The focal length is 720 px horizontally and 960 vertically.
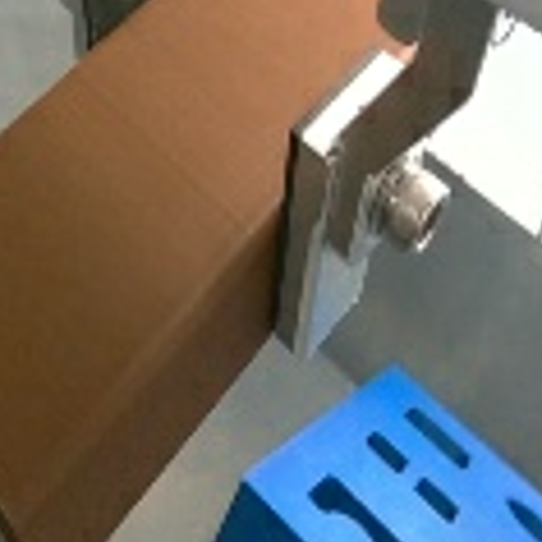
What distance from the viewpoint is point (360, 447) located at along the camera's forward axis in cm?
39.4

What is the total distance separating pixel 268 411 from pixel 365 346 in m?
0.141

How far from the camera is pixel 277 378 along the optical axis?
1.752ft

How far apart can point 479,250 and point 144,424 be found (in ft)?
1.620

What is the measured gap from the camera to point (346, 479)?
1.176 feet

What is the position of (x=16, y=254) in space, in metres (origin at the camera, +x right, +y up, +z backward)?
(-0.044, 0.002, -0.120)

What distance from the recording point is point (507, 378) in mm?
558

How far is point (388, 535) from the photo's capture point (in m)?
0.347

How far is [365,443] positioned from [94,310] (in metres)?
0.304

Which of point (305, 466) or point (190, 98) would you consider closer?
point (190, 98)

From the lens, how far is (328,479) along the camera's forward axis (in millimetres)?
356

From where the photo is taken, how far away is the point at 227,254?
12.3 centimetres

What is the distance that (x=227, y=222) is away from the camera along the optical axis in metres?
0.126

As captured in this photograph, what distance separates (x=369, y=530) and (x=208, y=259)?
25.4 centimetres

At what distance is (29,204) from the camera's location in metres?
0.125

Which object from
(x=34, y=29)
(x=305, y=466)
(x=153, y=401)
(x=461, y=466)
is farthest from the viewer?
(x=34, y=29)

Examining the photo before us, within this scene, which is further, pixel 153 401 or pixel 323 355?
pixel 323 355

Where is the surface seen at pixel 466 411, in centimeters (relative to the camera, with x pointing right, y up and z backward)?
(14.8, -8.1, -56.6)

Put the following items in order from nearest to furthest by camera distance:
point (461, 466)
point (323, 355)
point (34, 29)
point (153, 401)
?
point (153, 401) → point (461, 466) → point (34, 29) → point (323, 355)

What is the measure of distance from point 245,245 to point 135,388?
0.027m

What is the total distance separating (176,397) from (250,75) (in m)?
0.050

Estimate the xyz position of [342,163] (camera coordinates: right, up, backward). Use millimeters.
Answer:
(11, 13, -121)

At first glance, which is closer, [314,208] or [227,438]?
[314,208]
